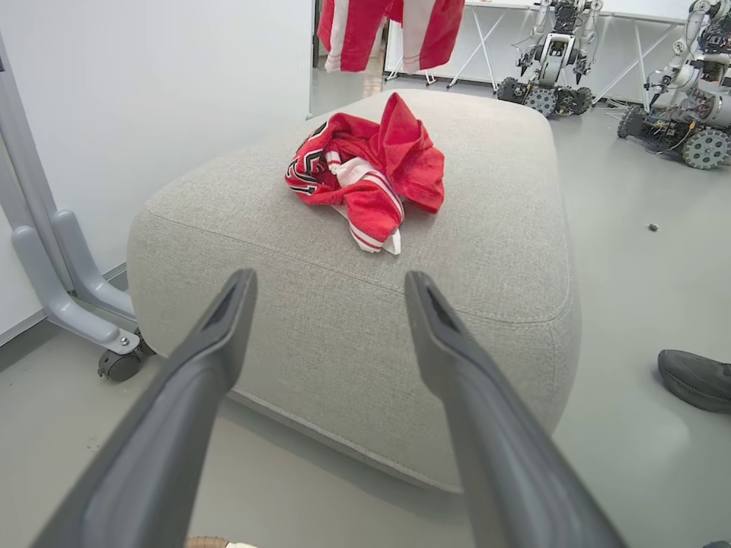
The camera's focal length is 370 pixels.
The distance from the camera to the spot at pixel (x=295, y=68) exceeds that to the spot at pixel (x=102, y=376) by 590 mm.
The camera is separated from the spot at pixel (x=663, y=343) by 856 mm.
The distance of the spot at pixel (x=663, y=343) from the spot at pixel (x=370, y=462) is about 741 mm.
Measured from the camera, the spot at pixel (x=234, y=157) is 527 mm away.
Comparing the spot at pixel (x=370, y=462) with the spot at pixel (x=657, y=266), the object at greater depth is the spot at pixel (x=657, y=266).
